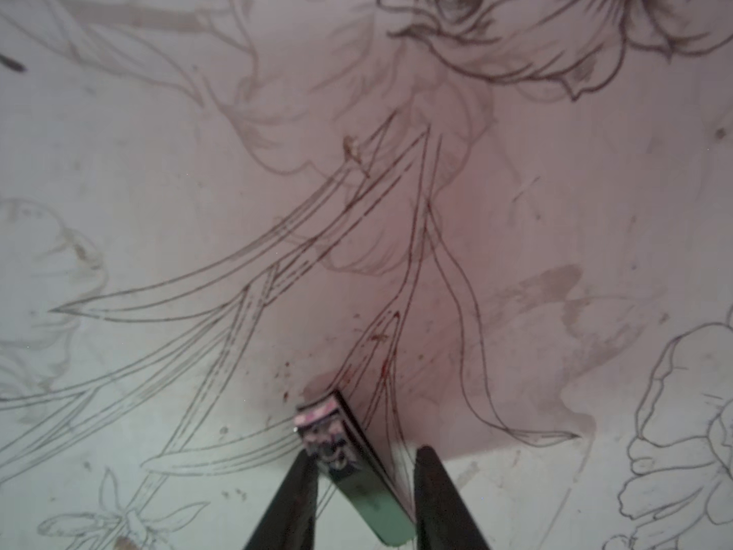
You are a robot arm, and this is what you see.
Lining my fingers up with the loose clipper takes a sideways move of 0.002 m left.
